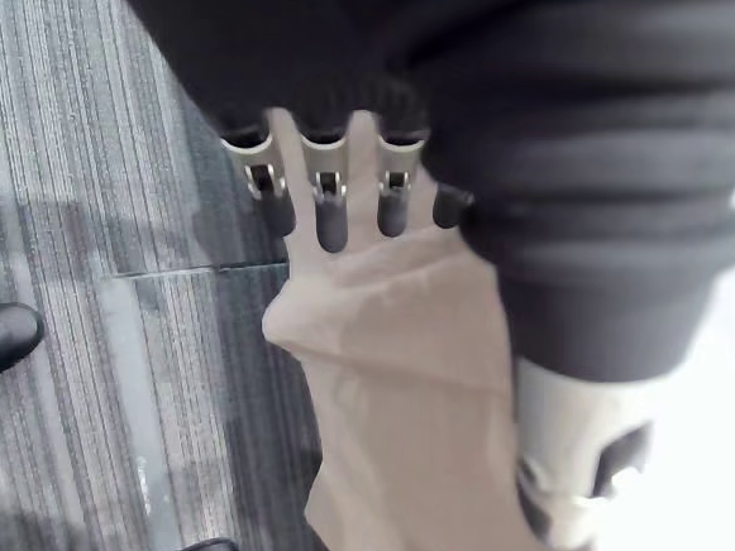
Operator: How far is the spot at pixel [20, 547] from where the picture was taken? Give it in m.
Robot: 0.433 m.
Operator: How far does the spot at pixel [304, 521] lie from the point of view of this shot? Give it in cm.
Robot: 59.1 cm.
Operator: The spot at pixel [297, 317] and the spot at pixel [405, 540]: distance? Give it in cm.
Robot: 19.8 cm.
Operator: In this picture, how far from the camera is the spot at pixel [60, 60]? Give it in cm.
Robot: 50.6 cm.
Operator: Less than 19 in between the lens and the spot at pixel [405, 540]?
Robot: Yes.
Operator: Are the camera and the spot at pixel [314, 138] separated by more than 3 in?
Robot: Yes.
